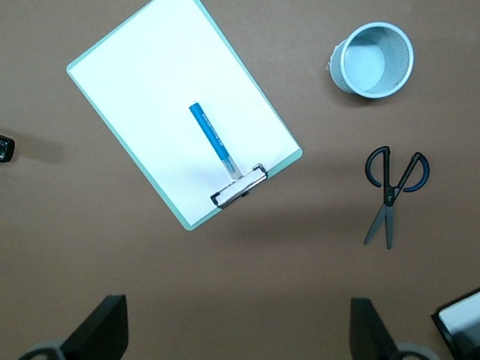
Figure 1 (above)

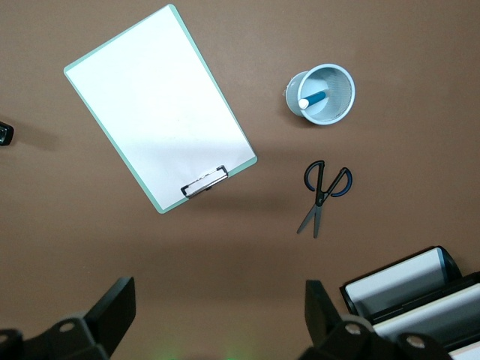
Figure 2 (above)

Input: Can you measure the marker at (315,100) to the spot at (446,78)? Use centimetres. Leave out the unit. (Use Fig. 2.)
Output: 26.1
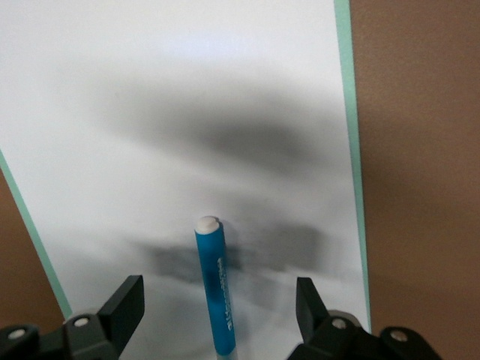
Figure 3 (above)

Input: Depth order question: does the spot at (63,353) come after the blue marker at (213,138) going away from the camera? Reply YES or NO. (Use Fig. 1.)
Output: NO.
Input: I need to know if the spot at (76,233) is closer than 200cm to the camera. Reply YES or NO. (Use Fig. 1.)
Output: YES.
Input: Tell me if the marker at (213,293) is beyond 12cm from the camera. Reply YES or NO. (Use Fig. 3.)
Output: YES.
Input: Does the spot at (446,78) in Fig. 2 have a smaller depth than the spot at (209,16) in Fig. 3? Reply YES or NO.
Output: NO.
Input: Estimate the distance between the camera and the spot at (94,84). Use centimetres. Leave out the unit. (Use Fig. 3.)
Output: 16.5
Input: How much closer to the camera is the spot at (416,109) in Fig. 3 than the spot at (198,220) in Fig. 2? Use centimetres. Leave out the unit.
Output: 42.7
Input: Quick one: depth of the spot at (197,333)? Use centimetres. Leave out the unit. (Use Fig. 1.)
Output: 65.2
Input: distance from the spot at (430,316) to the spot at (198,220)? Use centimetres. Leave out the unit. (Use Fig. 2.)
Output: 46.7
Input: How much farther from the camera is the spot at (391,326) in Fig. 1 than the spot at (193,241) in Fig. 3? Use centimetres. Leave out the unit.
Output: 43.1
